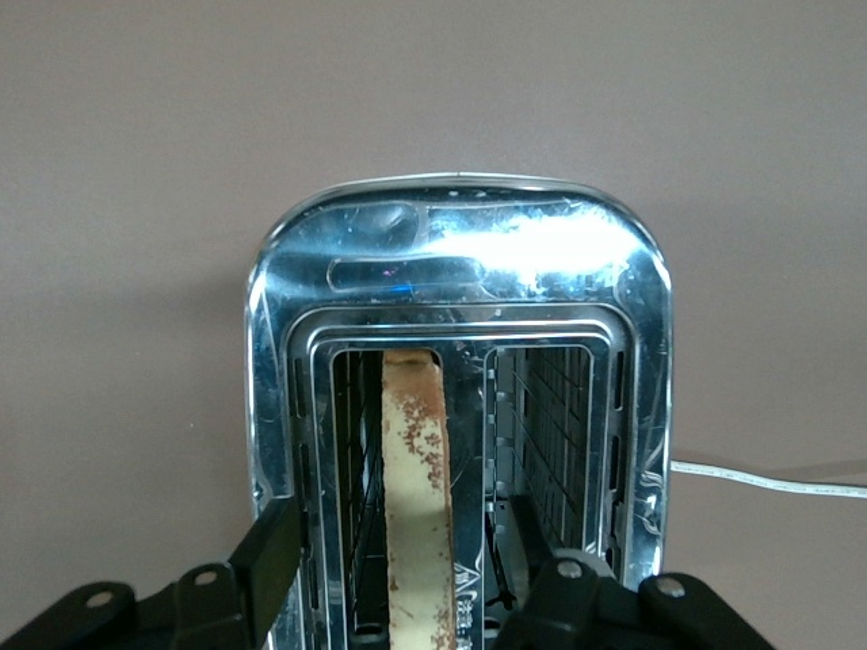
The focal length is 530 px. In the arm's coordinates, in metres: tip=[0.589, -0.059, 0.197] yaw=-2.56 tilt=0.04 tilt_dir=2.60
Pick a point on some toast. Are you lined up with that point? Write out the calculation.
Toast: pixel (408, 574)
Going straight down, the gripper lands at: (402, 517)
Offset right in the image ≈ 0.003 m
Offset up in the image ≈ -0.006 m
Image right, in the arm's axes = (cos(yaw), sin(yaw)) = (cos(-2.56), sin(-2.56)) = (-0.836, -0.549)
Image up, in the arm's axes = (-sin(yaw), cos(yaw)) = (0.549, -0.836)
Move = offset right * image right + offset up * image up = 0.003 * (-0.836, -0.549) + (-0.006) * (0.549, -0.836) = (-0.006, 0.003) m
Goal = tip + move = (0.589, -0.059) + (-0.006, 0.003) = (0.583, -0.056) m
Distance to move = sqrt((-0.006)^2 + 0.003^2) = 0.007 m
Lined up (within 0.02 m)? 0.007 < 0.02, so yes
